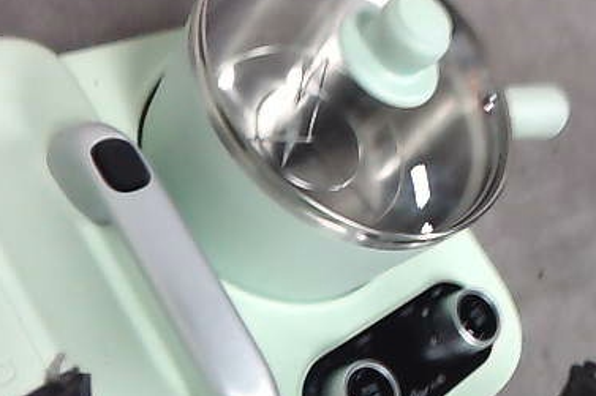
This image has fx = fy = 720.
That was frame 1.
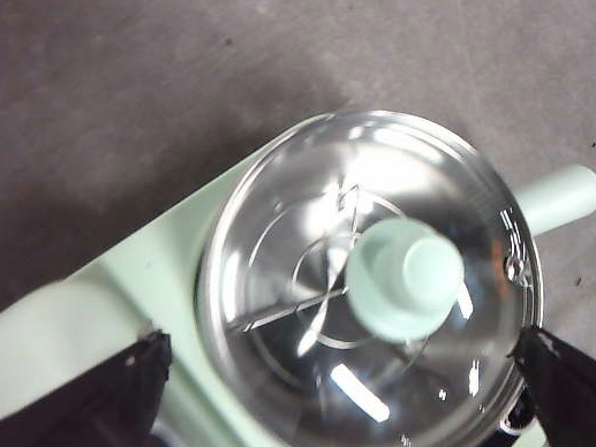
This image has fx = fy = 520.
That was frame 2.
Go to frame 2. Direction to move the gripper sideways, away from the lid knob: left.
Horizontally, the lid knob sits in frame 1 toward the right.
